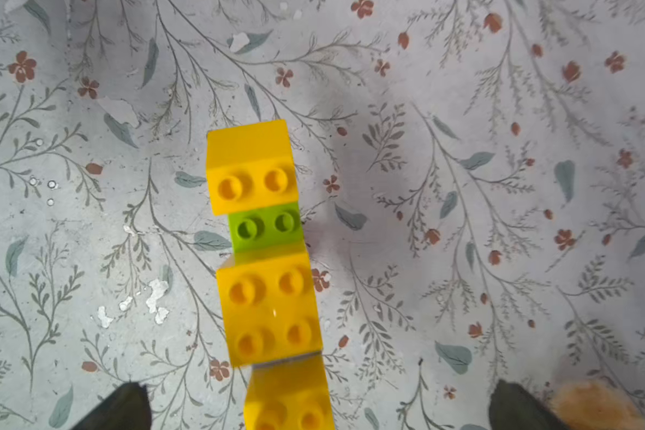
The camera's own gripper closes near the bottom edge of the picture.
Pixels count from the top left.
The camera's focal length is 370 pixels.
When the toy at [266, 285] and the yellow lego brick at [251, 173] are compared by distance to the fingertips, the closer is the toy.
